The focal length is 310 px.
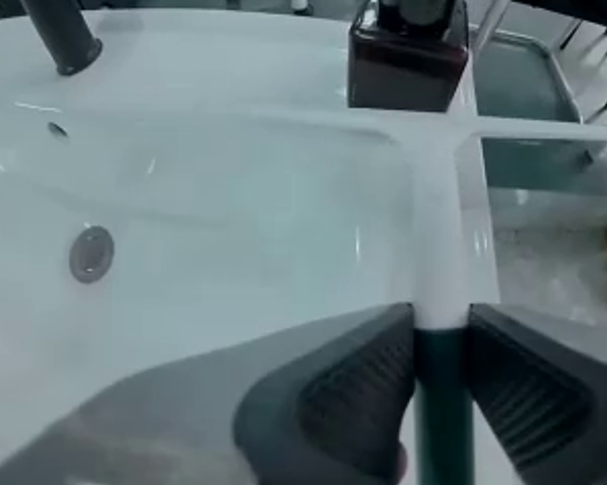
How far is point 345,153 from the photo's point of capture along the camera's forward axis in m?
0.161

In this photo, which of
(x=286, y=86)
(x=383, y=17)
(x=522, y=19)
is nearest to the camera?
(x=383, y=17)

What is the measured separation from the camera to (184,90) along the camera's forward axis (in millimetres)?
213

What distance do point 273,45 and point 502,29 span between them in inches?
43.77

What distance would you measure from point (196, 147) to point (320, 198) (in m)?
0.084

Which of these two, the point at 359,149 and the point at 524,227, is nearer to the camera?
the point at 359,149

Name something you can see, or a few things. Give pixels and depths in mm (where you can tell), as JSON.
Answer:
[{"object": "black tap", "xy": [33, 7]}, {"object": "squeegee", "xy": [447, 229]}, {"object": "round drain", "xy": [92, 255]}, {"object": "black soap bottle", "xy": [412, 37], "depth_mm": 124}]

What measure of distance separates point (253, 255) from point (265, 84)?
4.48 inches

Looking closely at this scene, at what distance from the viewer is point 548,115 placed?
648 millimetres

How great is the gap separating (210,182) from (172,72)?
0.108m

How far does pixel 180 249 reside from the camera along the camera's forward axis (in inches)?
7.36

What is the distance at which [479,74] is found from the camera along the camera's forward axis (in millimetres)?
727

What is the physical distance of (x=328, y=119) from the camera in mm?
159

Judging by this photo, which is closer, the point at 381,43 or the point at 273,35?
the point at 381,43

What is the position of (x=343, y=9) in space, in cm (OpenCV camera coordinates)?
(8.0, -79.3, 87.4)

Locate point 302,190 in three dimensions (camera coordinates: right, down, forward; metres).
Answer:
(-0.001, -0.027, 0.167)

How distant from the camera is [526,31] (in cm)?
76.1

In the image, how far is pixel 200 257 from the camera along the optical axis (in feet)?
0.602
